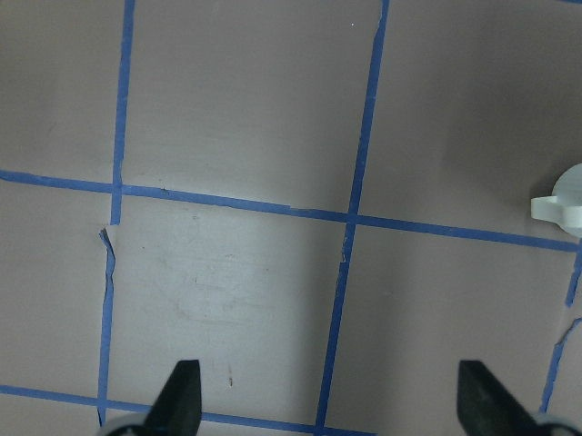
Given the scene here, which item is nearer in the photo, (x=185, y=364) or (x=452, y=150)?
(x=185, y=364)

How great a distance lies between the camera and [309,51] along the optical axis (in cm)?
40.8

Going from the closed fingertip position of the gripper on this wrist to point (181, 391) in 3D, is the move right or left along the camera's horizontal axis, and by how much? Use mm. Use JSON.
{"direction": "left", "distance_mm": 45}

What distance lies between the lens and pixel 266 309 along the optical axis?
0.45 metres

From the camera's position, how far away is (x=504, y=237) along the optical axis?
1.419 feet

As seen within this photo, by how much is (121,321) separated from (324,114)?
0.30 metres

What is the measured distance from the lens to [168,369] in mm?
456

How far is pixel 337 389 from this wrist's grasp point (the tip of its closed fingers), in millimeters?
325

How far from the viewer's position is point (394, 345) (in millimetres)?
450

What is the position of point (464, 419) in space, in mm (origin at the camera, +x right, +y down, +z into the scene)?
(57, 66, 140)

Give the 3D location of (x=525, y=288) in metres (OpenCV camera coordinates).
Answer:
(0.242, 0.072, 0.440)

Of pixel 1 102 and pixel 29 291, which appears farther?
pixel 29 291

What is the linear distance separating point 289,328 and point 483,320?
8.06 inches

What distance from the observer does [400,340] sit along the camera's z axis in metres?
0.45

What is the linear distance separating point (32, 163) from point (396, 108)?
369 millimetres

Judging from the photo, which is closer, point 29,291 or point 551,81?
point 551,81

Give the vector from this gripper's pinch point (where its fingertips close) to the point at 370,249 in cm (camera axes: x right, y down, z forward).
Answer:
(6.7, -2.7, 27.6)

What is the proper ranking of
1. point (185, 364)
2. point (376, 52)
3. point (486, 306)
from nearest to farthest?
point (185, 364)
point (376, 52)
point (486, 306)

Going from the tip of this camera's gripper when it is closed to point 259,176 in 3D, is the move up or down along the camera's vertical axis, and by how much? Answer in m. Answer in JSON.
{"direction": "up", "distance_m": 0.101}

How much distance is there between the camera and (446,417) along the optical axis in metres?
0.46

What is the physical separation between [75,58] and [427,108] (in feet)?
1.14

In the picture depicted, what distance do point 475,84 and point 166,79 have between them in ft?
0.99

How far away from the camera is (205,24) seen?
406 millimetres

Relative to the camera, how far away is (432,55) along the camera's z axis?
408 millimetres

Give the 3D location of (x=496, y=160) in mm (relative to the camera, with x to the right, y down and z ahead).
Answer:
(204, -60, 422)

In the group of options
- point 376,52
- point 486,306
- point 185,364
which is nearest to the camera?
point 185,364

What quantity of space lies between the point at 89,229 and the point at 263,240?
0.18 metres
